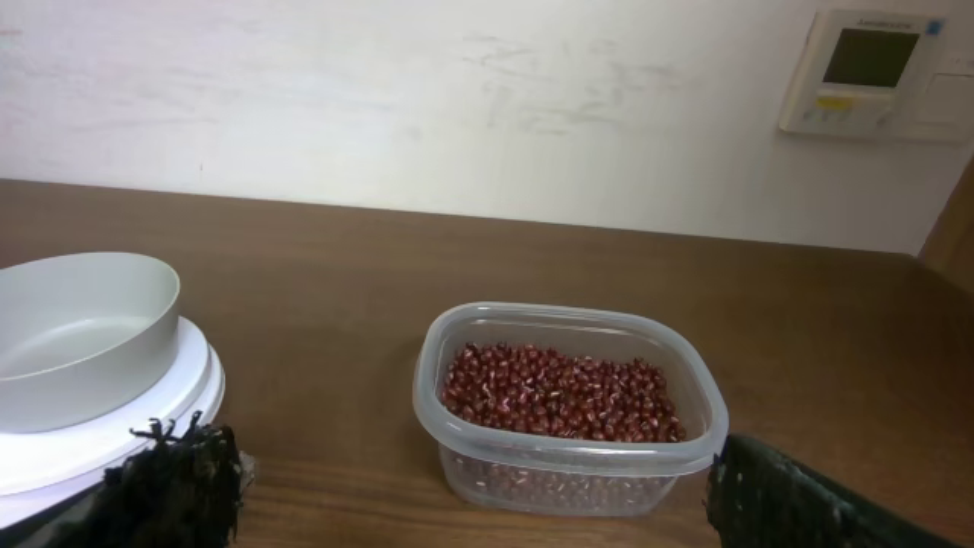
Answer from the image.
So how long's the display at (871, 58)? Reply in plain English. I'd guess 81 millimeters.
The bowl at (89, 314) and the display at (871, 58): which one is nearer to the camera? Reply in plain English. The bowl.
